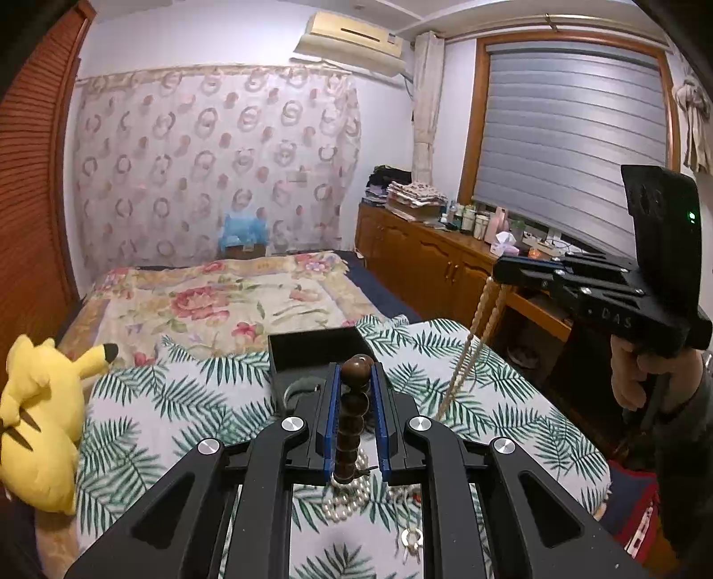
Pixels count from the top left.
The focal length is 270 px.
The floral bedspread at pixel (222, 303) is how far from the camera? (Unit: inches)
40.8
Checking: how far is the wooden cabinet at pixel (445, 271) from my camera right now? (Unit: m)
1.582
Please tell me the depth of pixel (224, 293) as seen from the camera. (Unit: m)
1.104
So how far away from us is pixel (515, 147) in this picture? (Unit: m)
1.412
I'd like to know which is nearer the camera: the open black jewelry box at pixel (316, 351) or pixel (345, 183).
open black jewelry box at pixel (316, 351)
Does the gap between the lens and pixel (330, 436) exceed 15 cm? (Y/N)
N
